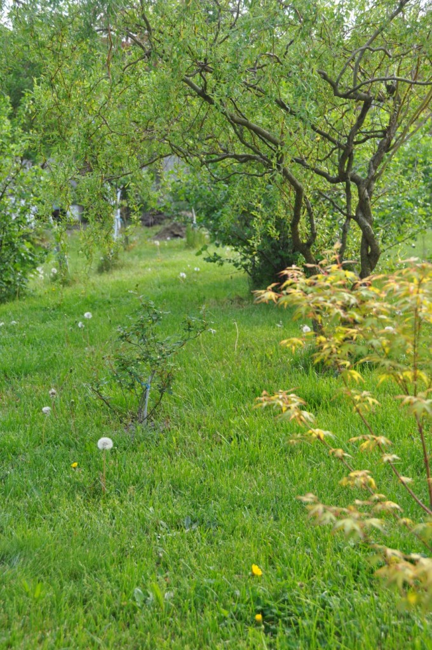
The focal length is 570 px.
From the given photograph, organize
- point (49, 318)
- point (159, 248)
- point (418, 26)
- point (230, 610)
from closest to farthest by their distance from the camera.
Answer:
point (230, 610)
point (418, 26)
point (49, 318)
point (159, 248)

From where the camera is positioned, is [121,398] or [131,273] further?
[131,273]

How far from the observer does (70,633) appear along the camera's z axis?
229 centimetres

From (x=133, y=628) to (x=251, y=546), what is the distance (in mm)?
672

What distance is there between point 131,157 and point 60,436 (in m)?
2.05

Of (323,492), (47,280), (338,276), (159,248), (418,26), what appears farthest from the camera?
(159,248)

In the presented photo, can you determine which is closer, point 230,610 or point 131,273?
point 230,610

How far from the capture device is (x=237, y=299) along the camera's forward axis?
785 cm

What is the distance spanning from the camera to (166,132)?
4152 millimetres

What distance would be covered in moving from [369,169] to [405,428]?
2.44m

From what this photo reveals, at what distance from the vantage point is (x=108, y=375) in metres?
4.55

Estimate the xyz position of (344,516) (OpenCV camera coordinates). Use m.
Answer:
(0.61, 0.92, 2.70)

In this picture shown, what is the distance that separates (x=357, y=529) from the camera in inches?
65.5

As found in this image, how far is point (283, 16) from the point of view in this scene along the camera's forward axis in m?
3.53

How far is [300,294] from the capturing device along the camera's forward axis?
2094mm

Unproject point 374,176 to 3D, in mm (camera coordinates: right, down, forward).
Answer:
(1437, -1345, 5125)

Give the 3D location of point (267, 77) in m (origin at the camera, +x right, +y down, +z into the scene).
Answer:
(0.34, -1.62, 3.71)

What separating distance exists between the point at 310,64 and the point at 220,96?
32.9 inches

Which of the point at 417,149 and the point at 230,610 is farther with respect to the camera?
the point at 417,149

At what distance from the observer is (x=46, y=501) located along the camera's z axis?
326 centimetres

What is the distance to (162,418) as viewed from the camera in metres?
4.23

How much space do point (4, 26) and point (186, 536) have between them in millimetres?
3445

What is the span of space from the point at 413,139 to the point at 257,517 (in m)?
6.15
